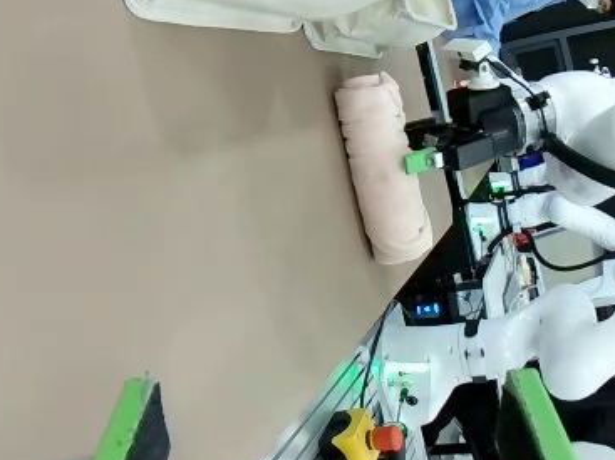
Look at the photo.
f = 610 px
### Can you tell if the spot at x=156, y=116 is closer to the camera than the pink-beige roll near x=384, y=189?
yep

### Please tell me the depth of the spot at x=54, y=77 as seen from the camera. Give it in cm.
around 29.9cm

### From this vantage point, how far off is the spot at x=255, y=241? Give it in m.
around 0.472m

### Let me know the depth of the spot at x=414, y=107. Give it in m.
around 1.048m

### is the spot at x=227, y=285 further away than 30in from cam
nope

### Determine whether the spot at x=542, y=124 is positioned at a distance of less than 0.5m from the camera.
nope

